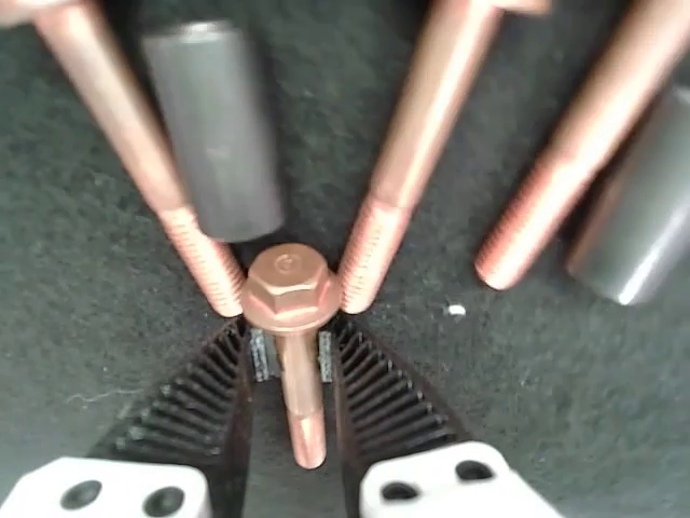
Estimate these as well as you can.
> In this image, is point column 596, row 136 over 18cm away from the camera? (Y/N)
N.
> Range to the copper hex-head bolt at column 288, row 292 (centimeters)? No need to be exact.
Approximately 10cm.
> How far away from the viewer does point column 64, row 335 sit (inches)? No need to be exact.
Point column 64, row 335 sits about 6in away.
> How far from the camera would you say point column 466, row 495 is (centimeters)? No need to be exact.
7cm, roughly.
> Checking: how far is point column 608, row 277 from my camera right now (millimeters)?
96mm from the camera.
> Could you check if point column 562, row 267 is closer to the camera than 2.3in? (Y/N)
N.
